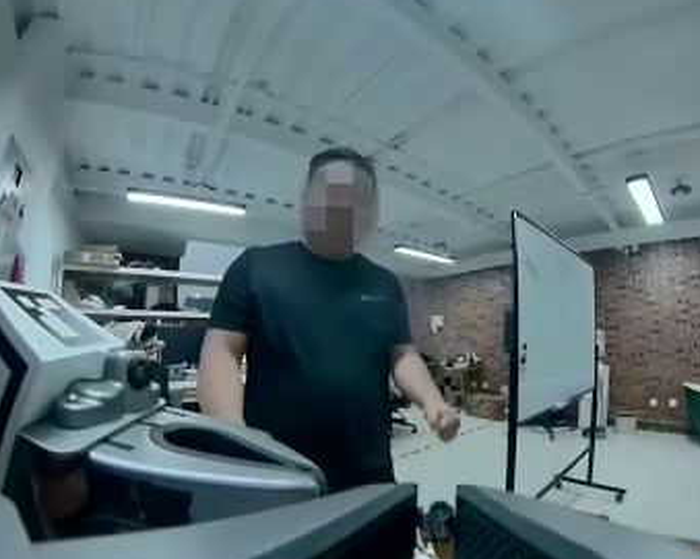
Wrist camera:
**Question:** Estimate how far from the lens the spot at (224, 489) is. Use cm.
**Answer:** I'd say 11.7 centimeters.

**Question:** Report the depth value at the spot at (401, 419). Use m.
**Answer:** I'd estimate 3.827 meters.

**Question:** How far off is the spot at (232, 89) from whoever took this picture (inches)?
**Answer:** Its depth is about 88.5 inches.

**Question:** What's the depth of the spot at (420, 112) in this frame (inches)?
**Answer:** About 92.9 inches from the camera.

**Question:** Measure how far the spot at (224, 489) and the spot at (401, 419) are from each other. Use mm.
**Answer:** roughly 4164 millimeters

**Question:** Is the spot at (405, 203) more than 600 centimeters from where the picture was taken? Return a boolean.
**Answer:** false

